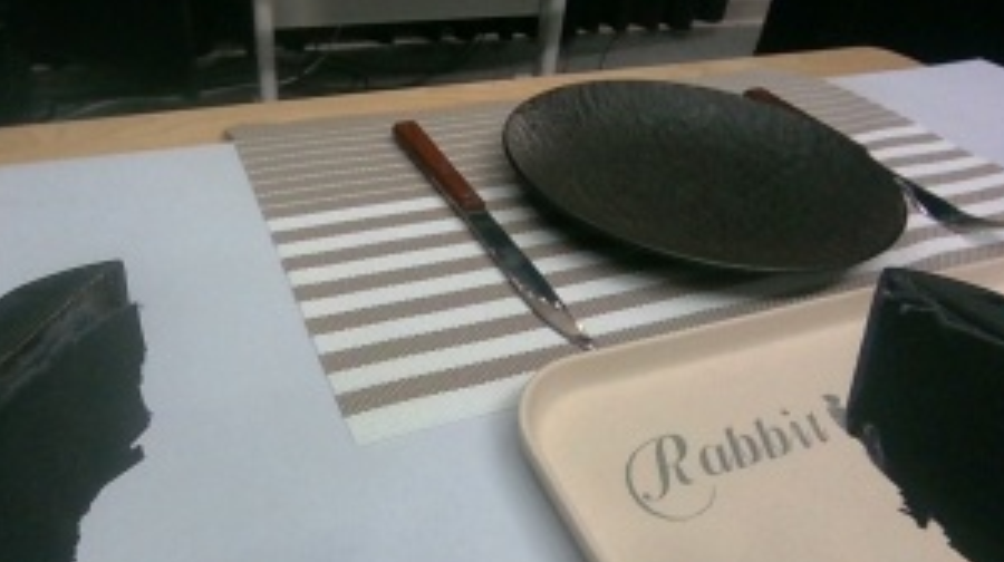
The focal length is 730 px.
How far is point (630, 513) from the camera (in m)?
0.231
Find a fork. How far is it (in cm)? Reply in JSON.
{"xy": [928, 202], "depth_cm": 41.3}
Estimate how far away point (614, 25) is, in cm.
251.0
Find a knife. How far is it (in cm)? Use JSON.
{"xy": [527, 279], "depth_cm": 32.8}
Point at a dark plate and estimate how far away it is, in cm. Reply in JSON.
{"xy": [697, 172], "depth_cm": 40.8}
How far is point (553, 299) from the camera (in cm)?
31.9
